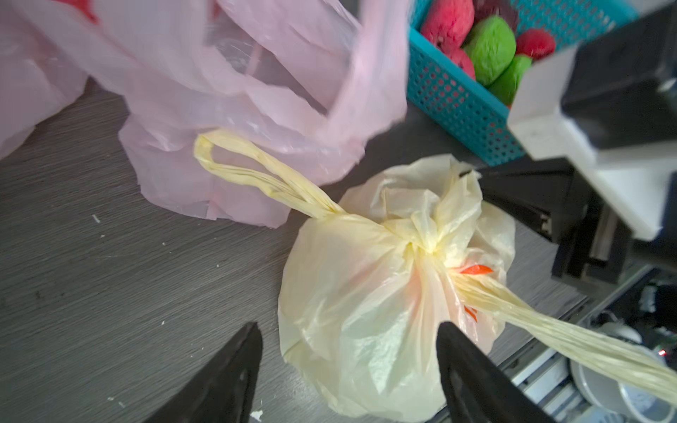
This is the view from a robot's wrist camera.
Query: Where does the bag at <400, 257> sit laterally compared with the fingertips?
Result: right 3.7 cm
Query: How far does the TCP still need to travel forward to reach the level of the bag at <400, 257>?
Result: 6.0 cm
